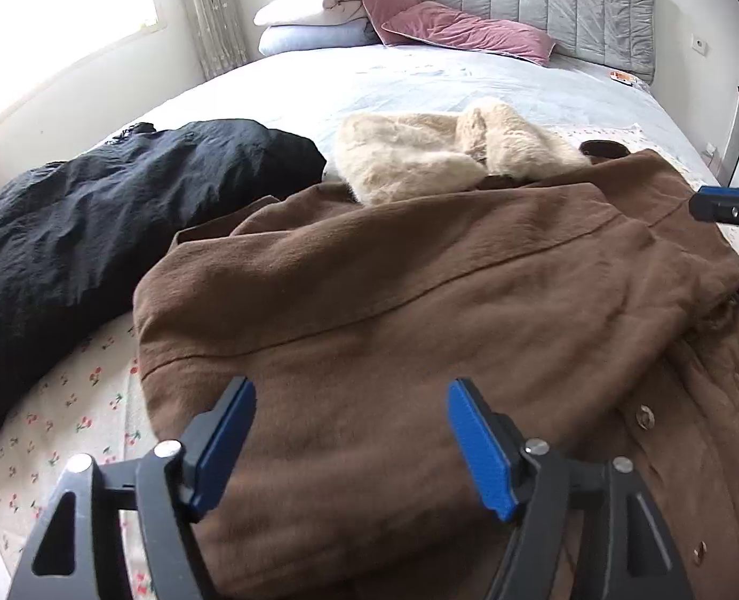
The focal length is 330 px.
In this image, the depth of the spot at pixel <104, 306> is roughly 19.3cm.
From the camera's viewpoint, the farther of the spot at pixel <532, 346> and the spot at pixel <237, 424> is the spot at pixel <532, 346>.
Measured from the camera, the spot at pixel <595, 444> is 12.1cm away.
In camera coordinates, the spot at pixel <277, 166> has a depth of 27.4cm.
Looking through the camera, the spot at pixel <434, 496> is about 10.3cm away.
